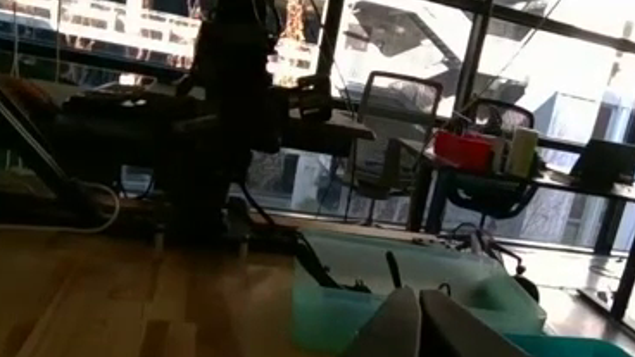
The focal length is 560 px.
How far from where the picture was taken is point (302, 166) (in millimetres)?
3543

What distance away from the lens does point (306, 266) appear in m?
0.567

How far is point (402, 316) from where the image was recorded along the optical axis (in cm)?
8.8

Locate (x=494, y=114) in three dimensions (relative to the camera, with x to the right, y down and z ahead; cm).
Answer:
(103.7, -37.1, 321.4)

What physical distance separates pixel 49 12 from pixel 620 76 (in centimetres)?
370.4

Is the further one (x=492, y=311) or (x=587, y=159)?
(x=587, y=159)

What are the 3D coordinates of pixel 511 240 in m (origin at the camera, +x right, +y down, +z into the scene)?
(1.478, 0.471, 4.113)

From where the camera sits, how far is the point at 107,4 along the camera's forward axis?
132.78 inches

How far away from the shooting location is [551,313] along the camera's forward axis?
9.998 feet

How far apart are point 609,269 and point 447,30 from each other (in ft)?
7.038

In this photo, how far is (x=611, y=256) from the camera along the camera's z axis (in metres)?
4.221

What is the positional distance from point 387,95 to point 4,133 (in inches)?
115.23

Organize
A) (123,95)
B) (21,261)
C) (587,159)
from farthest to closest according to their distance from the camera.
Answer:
1. (587,159)
2. (123,95)
3. (21,261)

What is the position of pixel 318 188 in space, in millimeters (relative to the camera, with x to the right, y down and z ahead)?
(17, 70, 3580)

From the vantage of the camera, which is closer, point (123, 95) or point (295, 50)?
point (123, 95)

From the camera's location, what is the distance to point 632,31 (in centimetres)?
378.9

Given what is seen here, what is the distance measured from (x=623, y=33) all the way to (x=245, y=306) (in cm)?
405.7

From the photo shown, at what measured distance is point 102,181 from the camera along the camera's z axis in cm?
109.2

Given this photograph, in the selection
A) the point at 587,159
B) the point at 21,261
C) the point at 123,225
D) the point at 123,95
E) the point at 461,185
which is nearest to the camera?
the point at 21,261

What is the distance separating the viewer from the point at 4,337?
46.8 cm

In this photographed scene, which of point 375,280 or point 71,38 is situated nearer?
point 375,280

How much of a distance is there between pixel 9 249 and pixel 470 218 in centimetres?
336.2

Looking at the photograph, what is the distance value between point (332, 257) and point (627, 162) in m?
2.744
